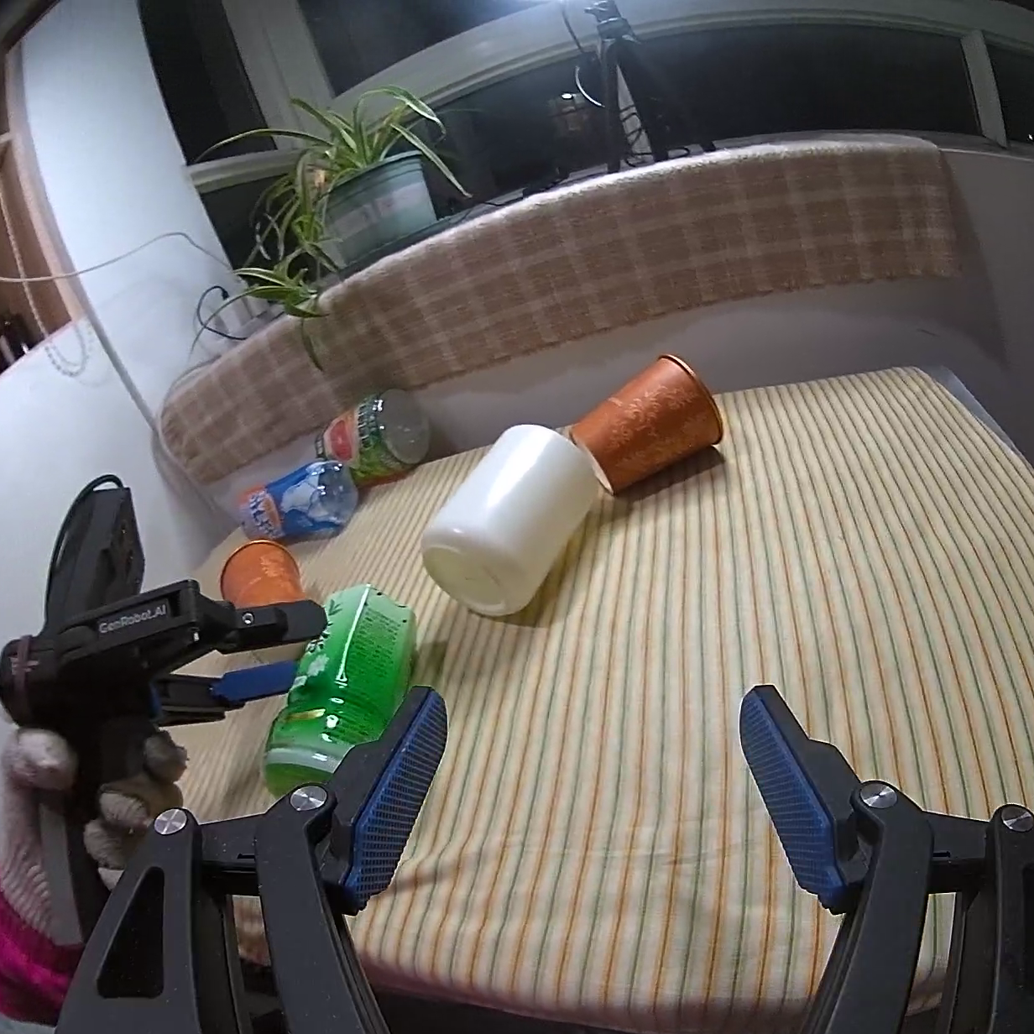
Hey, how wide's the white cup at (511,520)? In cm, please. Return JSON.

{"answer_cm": 6.6}

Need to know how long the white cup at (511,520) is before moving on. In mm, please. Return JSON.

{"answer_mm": 111}

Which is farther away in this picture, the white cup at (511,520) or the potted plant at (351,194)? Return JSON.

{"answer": "potted plant"}

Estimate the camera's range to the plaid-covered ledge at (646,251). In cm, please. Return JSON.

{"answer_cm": 36.6}

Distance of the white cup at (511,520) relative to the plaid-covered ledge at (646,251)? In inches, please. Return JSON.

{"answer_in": 10.5}

